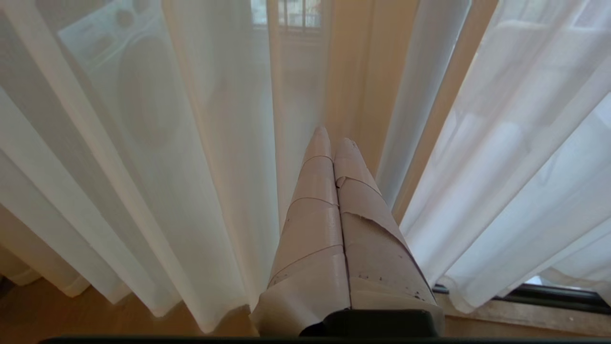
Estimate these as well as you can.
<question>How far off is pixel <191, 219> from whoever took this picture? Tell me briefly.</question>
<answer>Pixel <191, 219> has a depth from the camera of 79.3cm.</answer>
